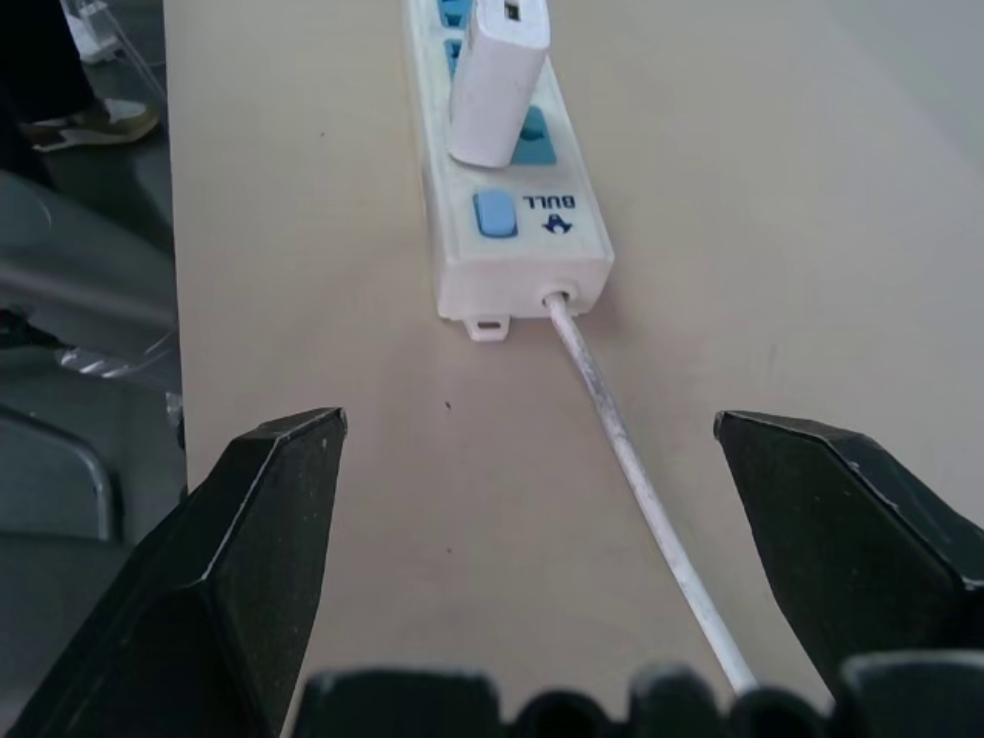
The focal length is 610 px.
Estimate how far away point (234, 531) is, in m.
0.062
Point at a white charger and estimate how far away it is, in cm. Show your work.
Location: (497, 63)
Opposite edges: (456, 69), (534, 90)
Apparent span = √((534 − 456)² + (90 − 69)²) = 81 px
Physical span ≈ 2.3 cm
Distance = focal length × physical span / apparent span = 610 × 2.3 / 81 = 17.3 cm
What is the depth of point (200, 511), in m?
0.065
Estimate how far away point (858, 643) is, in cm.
6.8
